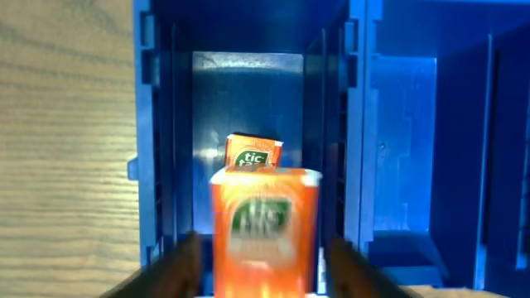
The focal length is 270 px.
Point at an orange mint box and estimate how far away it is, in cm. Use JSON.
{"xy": [251, 150], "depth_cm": 17.6}
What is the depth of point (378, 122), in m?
0.200
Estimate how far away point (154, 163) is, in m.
0.114
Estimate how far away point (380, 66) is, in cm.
19.7
